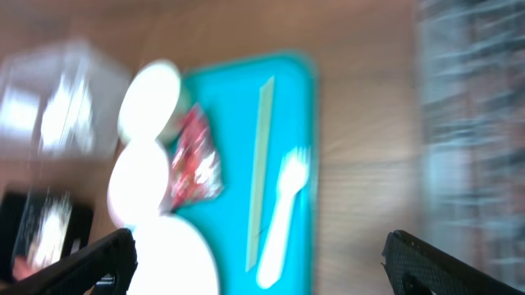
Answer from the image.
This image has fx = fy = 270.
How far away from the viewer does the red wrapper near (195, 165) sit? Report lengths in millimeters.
365mm
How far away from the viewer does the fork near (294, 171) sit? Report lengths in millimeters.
319mm
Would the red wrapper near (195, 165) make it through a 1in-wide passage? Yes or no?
no
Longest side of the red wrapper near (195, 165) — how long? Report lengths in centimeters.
12.8cm
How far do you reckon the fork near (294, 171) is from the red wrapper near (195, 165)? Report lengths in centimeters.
13.7cm
